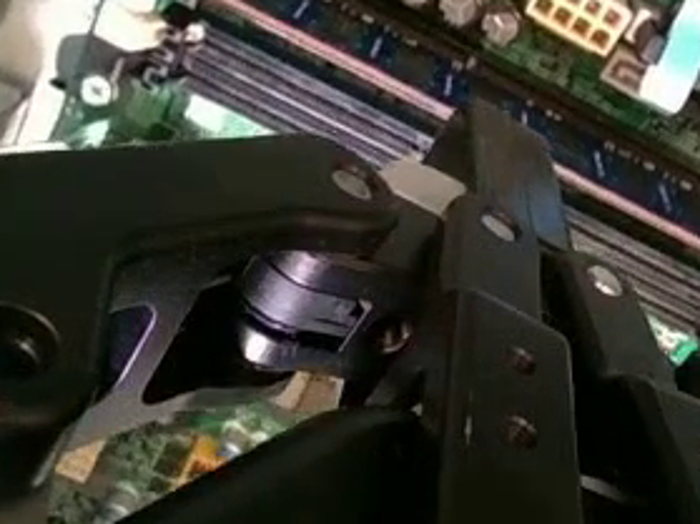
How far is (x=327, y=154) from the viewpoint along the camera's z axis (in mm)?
116

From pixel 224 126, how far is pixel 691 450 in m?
0.15

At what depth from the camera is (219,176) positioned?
0.10m

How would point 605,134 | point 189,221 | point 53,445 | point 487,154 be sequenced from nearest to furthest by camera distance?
point 53,445 → point 189,221 → point 487,154 → point 605,134

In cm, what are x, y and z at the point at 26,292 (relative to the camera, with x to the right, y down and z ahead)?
(-2.4, 0.2, 7.7)

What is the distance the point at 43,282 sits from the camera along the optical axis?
78mm

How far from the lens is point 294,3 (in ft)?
0.58

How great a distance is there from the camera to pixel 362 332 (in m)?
0.11

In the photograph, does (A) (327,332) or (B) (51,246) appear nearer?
(B) (51,246)

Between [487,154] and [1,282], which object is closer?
[1,282]

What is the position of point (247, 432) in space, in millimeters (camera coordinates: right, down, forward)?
(-25, 43, 258)

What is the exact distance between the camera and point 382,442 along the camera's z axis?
0.09 m

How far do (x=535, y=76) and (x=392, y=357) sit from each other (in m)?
0.11

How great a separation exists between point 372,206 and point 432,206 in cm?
1.7

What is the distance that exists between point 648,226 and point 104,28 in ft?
0.39

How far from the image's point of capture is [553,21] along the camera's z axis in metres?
0.18

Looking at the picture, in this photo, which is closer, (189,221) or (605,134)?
(189,221)

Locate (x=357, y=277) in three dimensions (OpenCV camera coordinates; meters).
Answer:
(0.001, 0.002, 0.107)

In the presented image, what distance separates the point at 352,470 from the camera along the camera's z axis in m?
0.08

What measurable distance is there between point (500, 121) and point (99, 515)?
180 mm

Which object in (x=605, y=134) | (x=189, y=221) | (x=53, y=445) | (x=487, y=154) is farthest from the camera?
(x=605, y=134)

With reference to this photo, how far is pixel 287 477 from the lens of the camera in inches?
3.10
